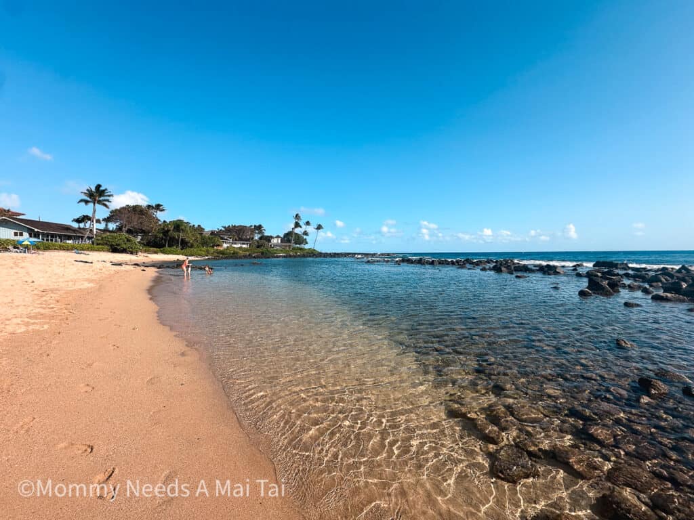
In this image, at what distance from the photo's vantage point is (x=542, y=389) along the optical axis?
720 centimetres

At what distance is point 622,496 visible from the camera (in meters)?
4.02

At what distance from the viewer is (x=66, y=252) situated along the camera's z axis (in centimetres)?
4753

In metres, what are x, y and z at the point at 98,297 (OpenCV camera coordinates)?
(-14.66, 2.22, 16.19)

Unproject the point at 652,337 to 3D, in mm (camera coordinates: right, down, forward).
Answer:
(12898, 3271, 11562)

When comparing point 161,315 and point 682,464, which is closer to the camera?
point 682,464

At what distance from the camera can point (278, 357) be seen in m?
9.07

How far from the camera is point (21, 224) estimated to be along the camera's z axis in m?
57.6

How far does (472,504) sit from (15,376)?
9587mm

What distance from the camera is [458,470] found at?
4.56m

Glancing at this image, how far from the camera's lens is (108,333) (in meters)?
9.89

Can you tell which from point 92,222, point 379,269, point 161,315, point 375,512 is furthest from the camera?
point 92,222

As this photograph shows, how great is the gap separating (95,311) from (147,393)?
962cm

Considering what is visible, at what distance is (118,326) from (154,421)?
7.78 m

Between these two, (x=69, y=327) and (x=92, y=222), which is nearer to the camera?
(x=69, y=327)

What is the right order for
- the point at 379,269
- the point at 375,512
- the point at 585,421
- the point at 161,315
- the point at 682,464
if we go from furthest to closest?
the point at 379,269
the point at 161,315
the point at 585,421
the point at 682,464
the point at 375,512

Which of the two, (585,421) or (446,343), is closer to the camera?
(585,421)

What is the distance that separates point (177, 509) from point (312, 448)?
215 cm

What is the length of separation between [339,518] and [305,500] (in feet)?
1.81

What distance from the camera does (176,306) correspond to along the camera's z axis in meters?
16.4

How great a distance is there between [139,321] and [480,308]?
59.5 ft

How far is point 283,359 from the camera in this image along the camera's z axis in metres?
8.91

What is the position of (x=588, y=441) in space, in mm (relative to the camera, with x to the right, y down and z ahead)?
(4627, 3472, 5254)
